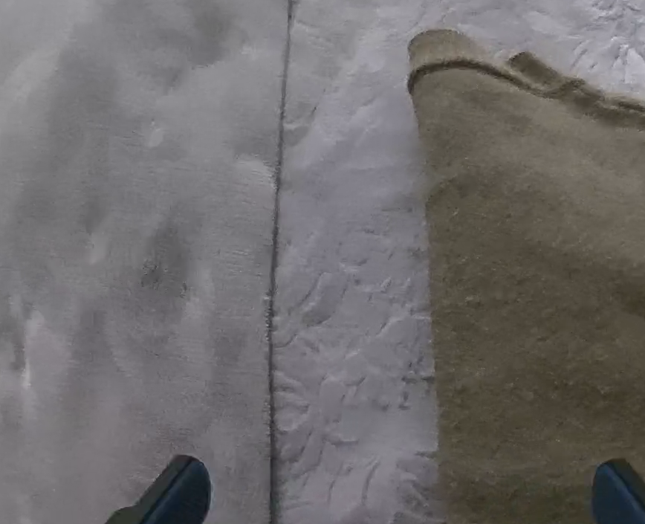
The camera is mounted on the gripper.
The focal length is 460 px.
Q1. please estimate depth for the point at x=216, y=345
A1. around 8.4 in

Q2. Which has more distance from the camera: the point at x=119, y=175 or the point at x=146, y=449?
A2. the point at x=119, y=175

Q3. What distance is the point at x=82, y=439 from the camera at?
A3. around 8.2 in

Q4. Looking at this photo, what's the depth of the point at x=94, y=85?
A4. around 9.9 in

